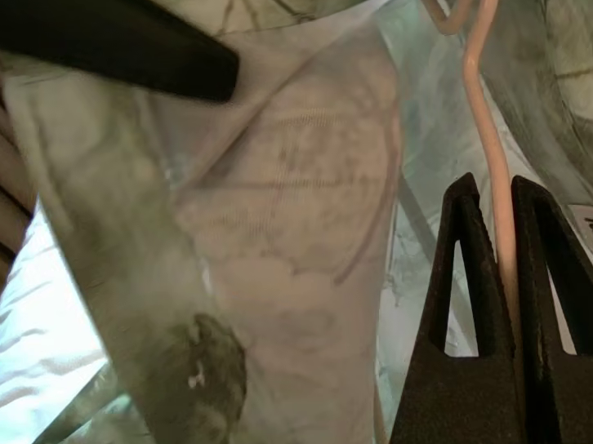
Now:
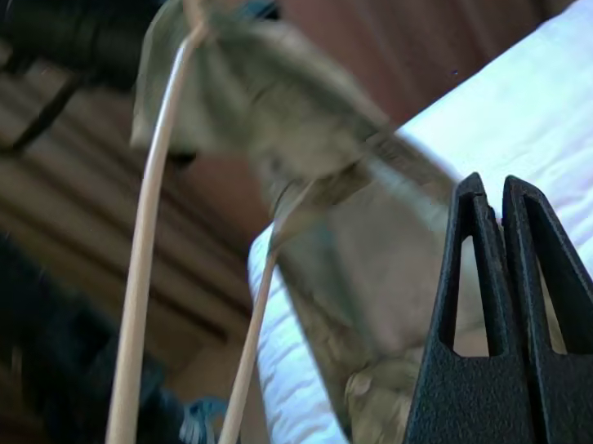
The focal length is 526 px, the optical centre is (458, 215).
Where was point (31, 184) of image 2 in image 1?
out of view
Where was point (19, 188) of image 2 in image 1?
out of view
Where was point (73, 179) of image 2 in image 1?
out of view
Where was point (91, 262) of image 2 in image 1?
out of view
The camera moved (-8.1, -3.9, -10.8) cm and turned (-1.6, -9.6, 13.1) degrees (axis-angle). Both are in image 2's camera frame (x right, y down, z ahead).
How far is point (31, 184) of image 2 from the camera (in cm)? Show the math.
Same point in image 1: out of view, so can't triangulate
Depth by eye: about 123.6 cm
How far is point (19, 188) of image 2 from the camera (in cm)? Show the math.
Same point in image 1: out of view, so can't triangulate
Depth by eye: about 122.5 cm
